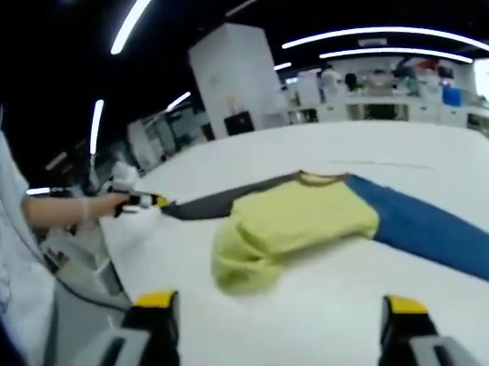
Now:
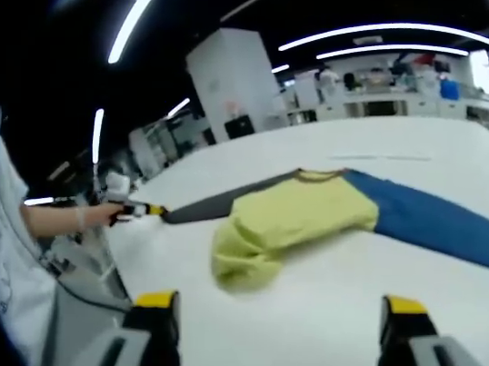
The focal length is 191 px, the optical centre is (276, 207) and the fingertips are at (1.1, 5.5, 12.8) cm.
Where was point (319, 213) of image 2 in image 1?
[321, 219]
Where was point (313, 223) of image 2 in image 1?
[314, 229]
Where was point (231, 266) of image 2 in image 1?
[233, 269]
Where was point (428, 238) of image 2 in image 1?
[427, 248]
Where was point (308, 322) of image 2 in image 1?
[309, 327]
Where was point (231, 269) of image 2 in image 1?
[232, 272]
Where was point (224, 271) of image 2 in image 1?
[226, 273]
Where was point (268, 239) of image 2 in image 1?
[270, 243]
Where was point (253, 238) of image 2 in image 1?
[255, 242]
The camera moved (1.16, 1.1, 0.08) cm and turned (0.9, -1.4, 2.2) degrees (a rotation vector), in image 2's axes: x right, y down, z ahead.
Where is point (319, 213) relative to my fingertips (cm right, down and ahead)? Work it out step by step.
Match in image 1: (321, 219)
Lens distortion: small
With the camera's turn undone = (321, 219) rotated by (-0.9, 1.4, -2.2) degrees = (326, 220)
Shift in x = 326 - 319 = 7 px, too small to triangulate
Depth by eye ≈ 29.3 cm
Right of the camera = (x - centre x) * depth / focal length = (319 - 276) * 29.3 / 191 = 6.6 cm
Down from the camera = (y - centre y) * depth / focal length = (213 - 207) * 29.3 / 191 = 0.9 cm
Offset = (right, down, depth) - fingertips = (6.6, 0.9, 29.3) - (1.1, 5.5, 12.8) = (5.5, -4.6, 16.5) cm
Between the fingers? no
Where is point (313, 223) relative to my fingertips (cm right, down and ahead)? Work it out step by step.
Match in image 1: (314, 229)
Lens distortion: small
With the camera's turn undone = (314, 229) rotated by (-0.9, 1.4, -2.2) degrees = (320, 231)
Shift in y = 231 - 223 = 8 px, too small to triangulate
Depth by eye ≈ 26.8 cm
Right of the camera ≈ 5.2 cm
Down from the camera ≈ 2.4 cm
Offset = (right, down, depth) - fingertips = (5.2, 2.4, 26.8) - (1.1, 5.5, 12.8) = (4.1, -3.1, 14.0) cm
Between the fingers? no
